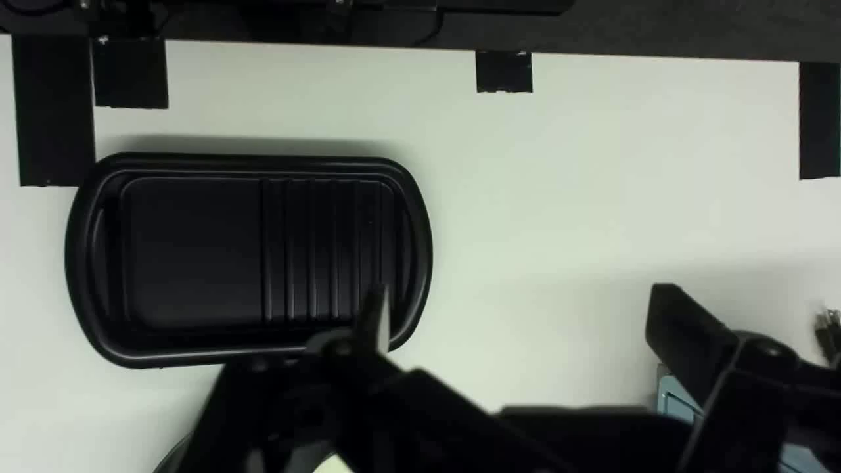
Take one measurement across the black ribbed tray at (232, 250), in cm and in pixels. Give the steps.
Actual size ≈ 26.2 cm
Edges: (66, 260), (431, 260)
Size in the image = 431 − 66 = 365 px
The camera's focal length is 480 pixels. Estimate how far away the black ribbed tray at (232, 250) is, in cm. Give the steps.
Depth = focal length × actual size ÷ size in the image = 480 × 26.2 ÷ 365 = 34.5 cm
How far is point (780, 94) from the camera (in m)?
0.464
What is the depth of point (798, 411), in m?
0.111
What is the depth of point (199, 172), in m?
0.367
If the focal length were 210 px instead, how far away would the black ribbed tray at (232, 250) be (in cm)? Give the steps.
Depth = focal length × actual size ÷ size in the image = 210 × 26.2 ÷ 365 = 15.1 cm
